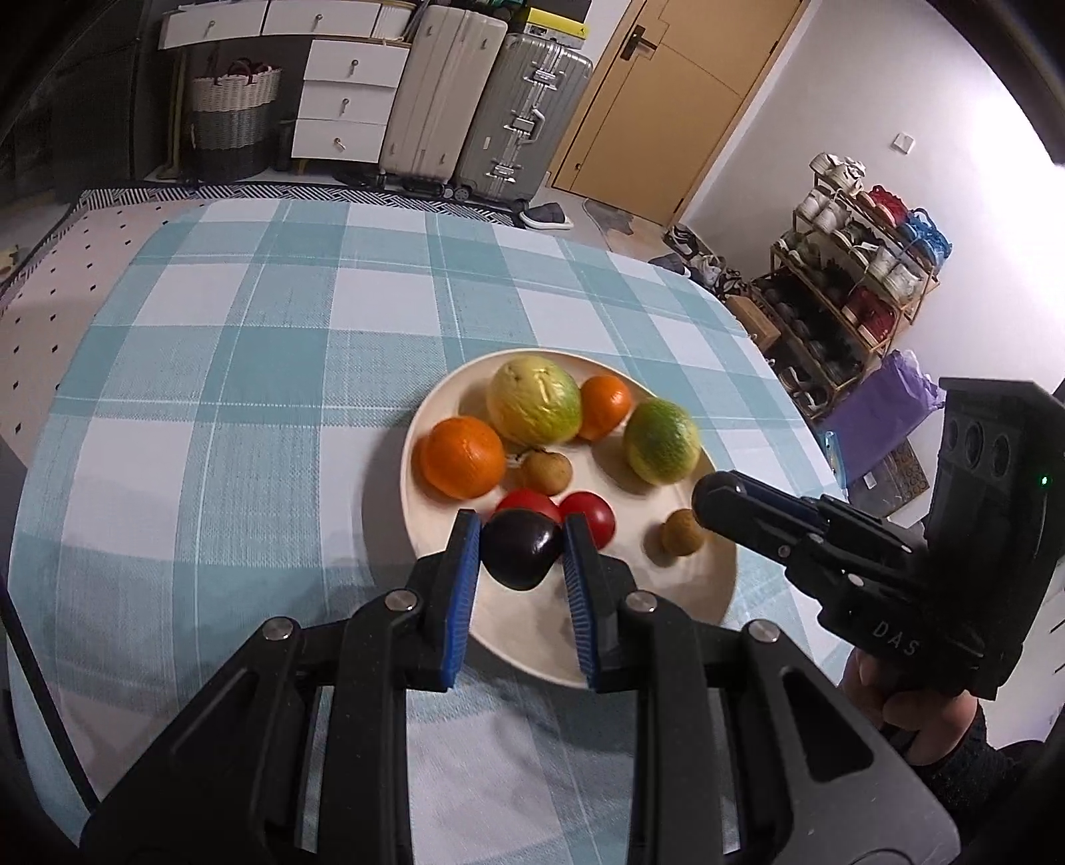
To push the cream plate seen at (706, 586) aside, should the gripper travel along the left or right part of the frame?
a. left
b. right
b.
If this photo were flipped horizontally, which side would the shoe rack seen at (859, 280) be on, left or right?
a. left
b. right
a.
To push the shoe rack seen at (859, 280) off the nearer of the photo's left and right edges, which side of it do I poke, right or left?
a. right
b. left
b.
